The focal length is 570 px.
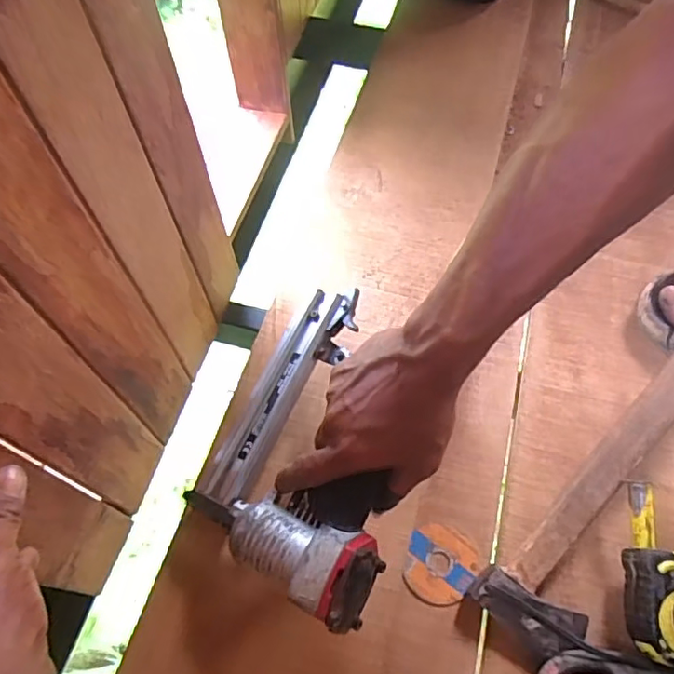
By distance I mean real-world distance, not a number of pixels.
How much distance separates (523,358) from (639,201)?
0.28m

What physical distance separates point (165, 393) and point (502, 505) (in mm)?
315

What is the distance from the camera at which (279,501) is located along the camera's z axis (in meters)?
0.44

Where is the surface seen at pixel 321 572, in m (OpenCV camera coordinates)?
(-0.010, 0.153, 0.374)

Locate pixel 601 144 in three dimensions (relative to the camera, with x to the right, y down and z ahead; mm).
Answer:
(134, -97, 284)

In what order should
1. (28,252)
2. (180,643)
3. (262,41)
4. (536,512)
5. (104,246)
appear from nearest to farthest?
(28,252) < (104,246) < (180,643) < (536,512) < (262,41)

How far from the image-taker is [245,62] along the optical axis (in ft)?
2.06

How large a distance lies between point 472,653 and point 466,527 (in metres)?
0.10

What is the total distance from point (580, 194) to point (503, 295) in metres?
0.07

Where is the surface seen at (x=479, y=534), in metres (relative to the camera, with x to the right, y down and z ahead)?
(0.123, 0.170, 0.489)

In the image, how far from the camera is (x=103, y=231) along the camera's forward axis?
14.34 inches

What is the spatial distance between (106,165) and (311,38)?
588 millimetres

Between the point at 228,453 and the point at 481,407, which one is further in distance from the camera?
the point at 481,407

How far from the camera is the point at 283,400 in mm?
478

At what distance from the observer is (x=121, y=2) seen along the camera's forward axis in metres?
0.32

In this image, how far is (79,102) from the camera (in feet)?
1.02

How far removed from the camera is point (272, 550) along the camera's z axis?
0.40m

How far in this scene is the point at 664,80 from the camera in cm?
25.8

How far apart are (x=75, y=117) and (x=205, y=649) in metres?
0.38

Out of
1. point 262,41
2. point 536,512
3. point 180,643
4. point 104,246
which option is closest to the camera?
point 104,246

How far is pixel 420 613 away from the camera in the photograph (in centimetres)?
45.8

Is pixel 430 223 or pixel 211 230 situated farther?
pixel 430 223

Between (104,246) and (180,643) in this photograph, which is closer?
(104,246)
